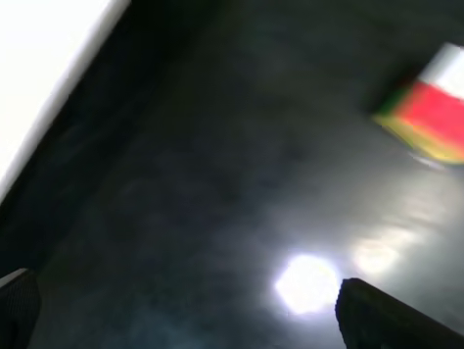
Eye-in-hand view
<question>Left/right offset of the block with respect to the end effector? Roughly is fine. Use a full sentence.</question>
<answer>The off-center distance of the block from the gripper centerline is 15 cm to the right.</answer>
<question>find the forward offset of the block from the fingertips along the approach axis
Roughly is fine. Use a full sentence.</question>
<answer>The block lies ahead of the gripper tips, along the gripper axis, by 11 cm.</answer>
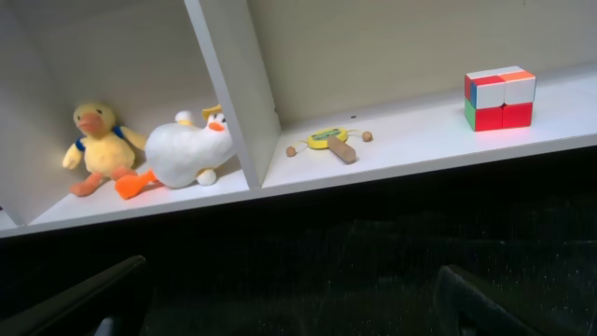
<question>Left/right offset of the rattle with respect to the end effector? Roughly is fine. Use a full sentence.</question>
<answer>The off-center distance of the rattle from the gripper centerline is 4 cm to the right.</answer>
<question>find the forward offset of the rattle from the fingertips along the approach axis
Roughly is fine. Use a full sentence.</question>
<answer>The rattle lies ahead of the gripper tips, along the gripper axis, by 27 cm.</answer>
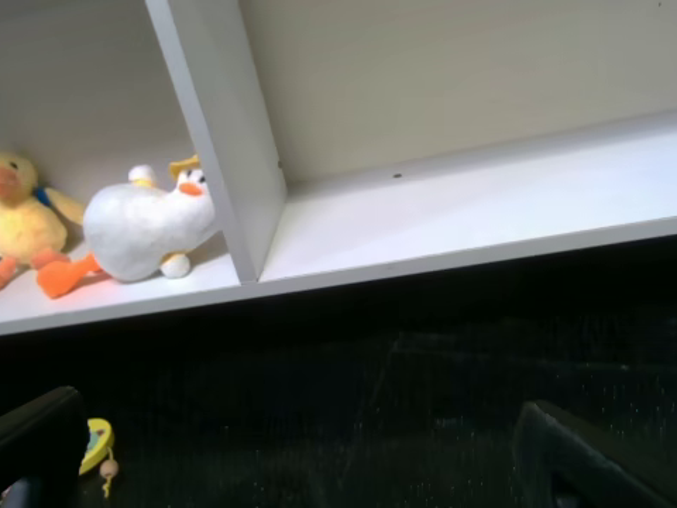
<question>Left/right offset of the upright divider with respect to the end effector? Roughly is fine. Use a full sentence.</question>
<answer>The off-center distance of the upright divider from the gripper centerline is 6 cm to the left.</answer>
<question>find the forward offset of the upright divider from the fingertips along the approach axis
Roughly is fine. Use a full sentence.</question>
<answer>The upright divider lies ahead of the gripper tips, along the gripper axis, by 22 cm.</answer>
